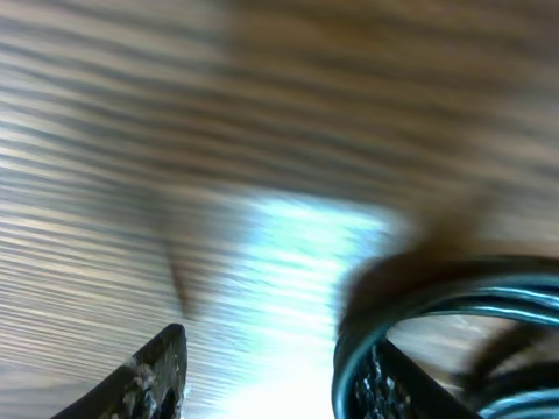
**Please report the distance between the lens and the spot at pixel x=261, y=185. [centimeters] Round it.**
7 cm

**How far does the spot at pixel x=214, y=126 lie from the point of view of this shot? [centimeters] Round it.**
6 cm

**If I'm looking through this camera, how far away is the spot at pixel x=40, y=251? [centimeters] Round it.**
9 cm

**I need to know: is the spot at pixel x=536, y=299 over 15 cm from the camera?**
no

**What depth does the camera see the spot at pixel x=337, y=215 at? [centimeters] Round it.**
7 cm

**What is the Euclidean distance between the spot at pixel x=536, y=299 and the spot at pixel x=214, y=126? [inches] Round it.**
3 in

